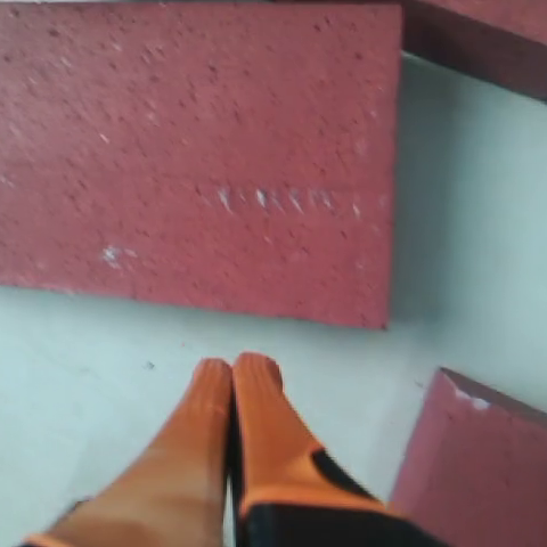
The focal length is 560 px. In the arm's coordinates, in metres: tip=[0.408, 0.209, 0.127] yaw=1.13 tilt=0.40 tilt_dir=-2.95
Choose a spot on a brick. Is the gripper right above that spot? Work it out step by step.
Brick: at (496, 473)
Spot straight below the gripper: (293, 325)
Gap right in the picture ≈ 0.073 m
Gap up in the picture ≈ -0.046 m
Picture right, in the arm's axes = (cos(yaw), sin(yaw)) = (cos(1.13), sin(1.13)) = (0.427, 0.904)
Picture up, in the arm's axes = (-sin(yaw), cos(yaw)) = (-0.904, 0.427)
Move = gap right · picture right + gap up · picture up = 0.073 · (0.427, 0.904) + (-0.046) · (-0.904, 0.427) = (0.073, 0.046) m
Goal = tip + move = (0.408, 0.209) + (0.073, 0.046) = (0.481, 0.255) m
Length of the move = √(0.073² + 0.046²) = 0.086 m
Lined up (within 0.02 m)? 0.086 ≥ 0.02, so no
